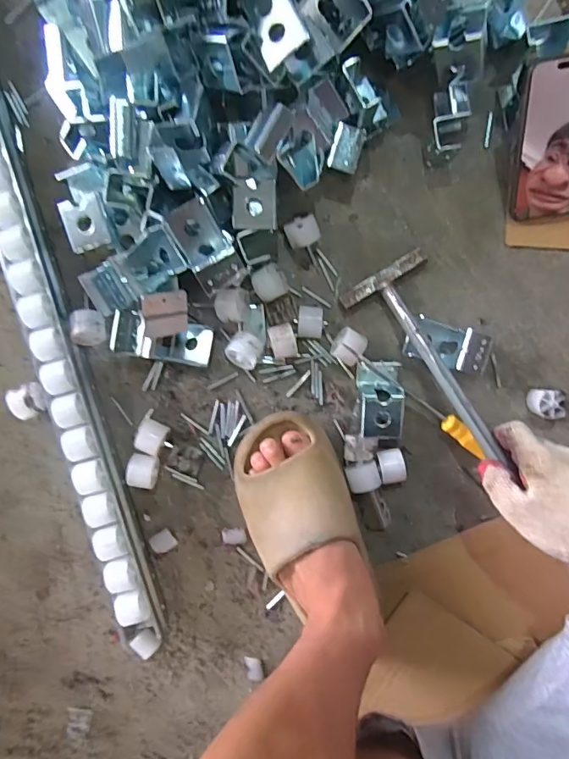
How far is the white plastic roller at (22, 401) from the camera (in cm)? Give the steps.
Endpoints: (7, 408), (44, 394)
True span ≈ 4.3 cm
Apparent span = √((44 − 7)² + (408 − 394)²) = 40 px
Focal length ≈ 470 px
Distance from the camera = focal length × true span / apparent span = 470 × 4.3 / 40 = 50.5 cm
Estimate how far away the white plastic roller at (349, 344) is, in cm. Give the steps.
Endpoints: (360, 333), (338, 362)
True span ≈ 3.8 cm
Apparent span = √((360 − 338)² + (362 − 333)²) = 36 px
Distance from the camera = focal length × true span / apparent span = 470 × 3.8 / 36 = 49.6 cm
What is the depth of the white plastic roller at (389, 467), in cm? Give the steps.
Endpoints: (388, 449), (395, 484)
True span ≈ 3.9 cm
Apparent span = √((395 − 388)² + (484 − 449)²) = 36 px
Distance from the camera = focal length × true span / apparent span = 470 × 3.9 / 36 = 50.9 cm
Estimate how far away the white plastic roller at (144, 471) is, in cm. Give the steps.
Endpoints: (146, 455), (139, 488)
True span ≈ 3.8 cm
Apparent span = √((146 − 139)² + (488 − 455)²) = 34 px
Distance from the camera = focal length × true span / apparent span = 470 × 3.8 / 34 = 52.5 cm
